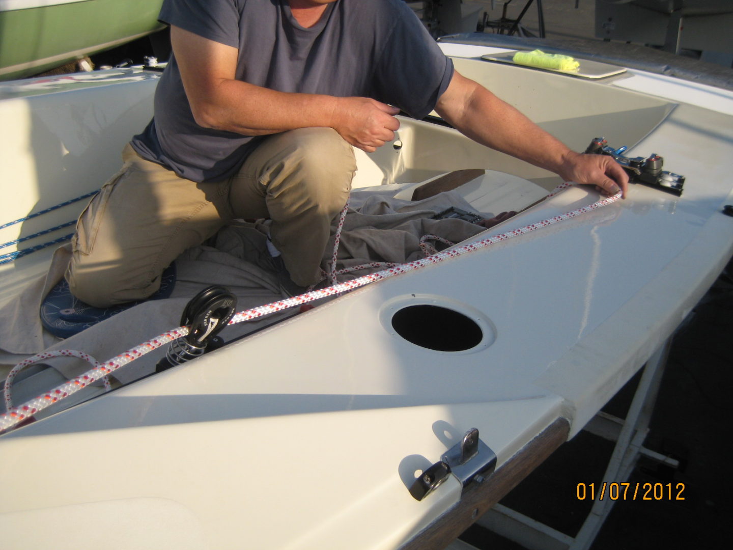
Q: Camera distance of the round inspection port hole?
A: Maybe 164 cm.
Q: Work out whether the yellow cloth or the khaki pants is the more distant one.
A: The yellow cloth is more distant.
